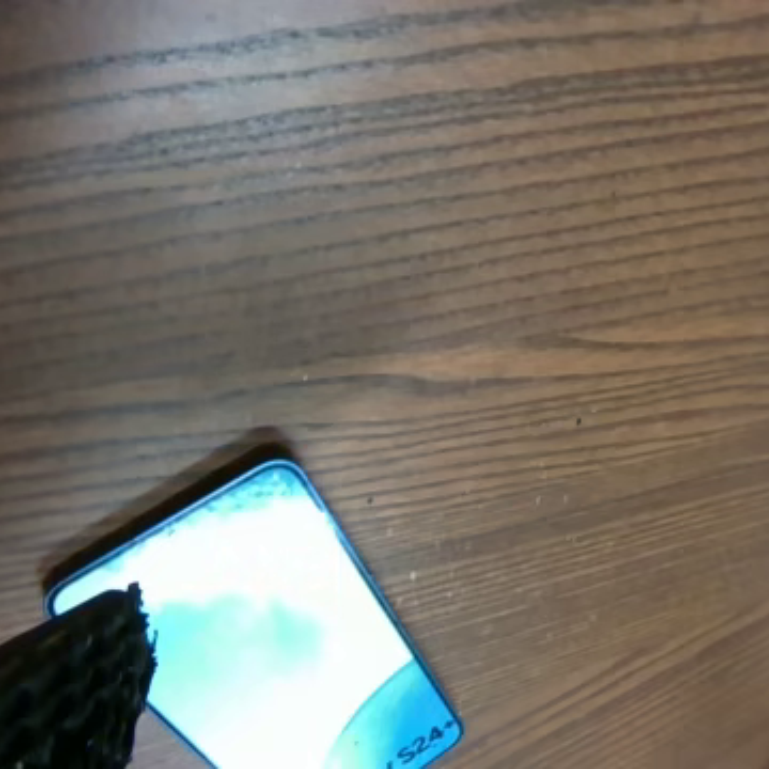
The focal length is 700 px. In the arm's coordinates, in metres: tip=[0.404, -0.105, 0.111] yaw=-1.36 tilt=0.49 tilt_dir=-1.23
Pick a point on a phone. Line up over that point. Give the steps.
Phone: at (295, 682)
Where the gripper would land: (279, 359)
Offset right in the image ≈ -0.007 m (as if seen from straight overhead; perspective puts the point's pixel right of the landing spot)
Offset up in the image ≈ -0.110 m
Image right, in the arm's axes = (cos(yaw), sin(yaw)) = (cos(-1.36), sin(-1.36)) = (0.209, -0.978)
Image up, in the arm's axes = (-sin(yaw), cos(yaw)) = (0.978, 0.209)
Move = offset right × image right + offset up × image up = -0.007 × (0.209, -0.978) + (-0.110) × (0.978, 0.209) = (-0.109, -0.016) m
Goal = tip + move = (0.404, -0.105) + (-0.109, -0.016) = (0.295, -0.121) m
Length of the move = √((-0.109)² + (-0.016)²) = 0.110 m
Lined up before moving (within 0.02 m)? 0.110 ≥ 0.02, so no
